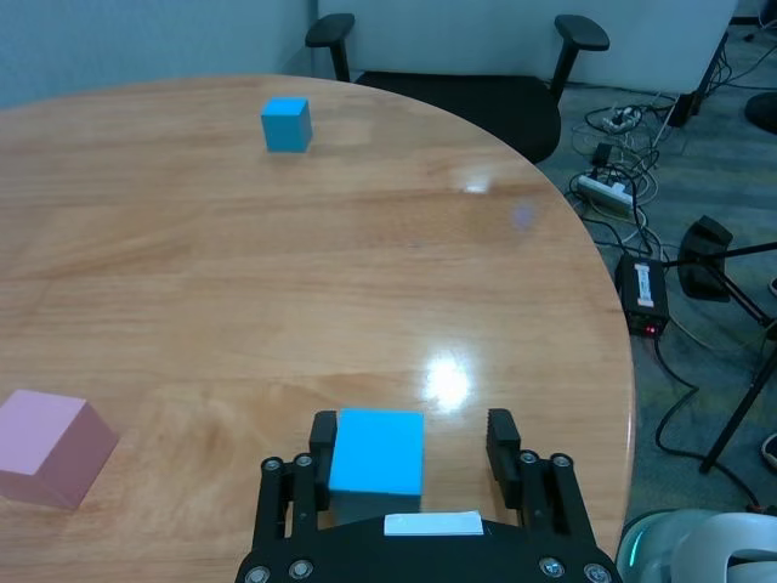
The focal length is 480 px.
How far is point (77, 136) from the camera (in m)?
0.403
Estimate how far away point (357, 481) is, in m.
0.143
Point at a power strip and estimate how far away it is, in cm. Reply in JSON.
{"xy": [600, 193], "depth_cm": 155.6}
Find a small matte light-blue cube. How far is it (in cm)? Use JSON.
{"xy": [287, 126], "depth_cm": 35.5}
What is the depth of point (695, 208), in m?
1.592
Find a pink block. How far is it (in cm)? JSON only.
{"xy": [57, 443], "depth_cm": 16.5}
